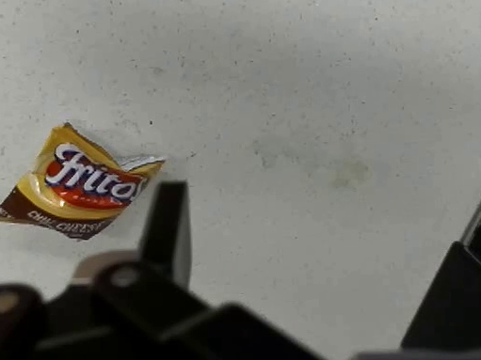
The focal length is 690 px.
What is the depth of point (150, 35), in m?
0.617
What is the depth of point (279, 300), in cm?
78.5
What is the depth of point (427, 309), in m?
0.812
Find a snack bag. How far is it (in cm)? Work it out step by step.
Position in the image: (81, 184)
Endpoints: (37, 159), (118, 215)
Span in pixels = √((118 - 37)² + (215 - 159)²) = 98 px
Actual span ≈ 9.6 cm
Depth = focal length · actual span / span in pixels = 690 · 9.6 / 98 = 67.6 cm
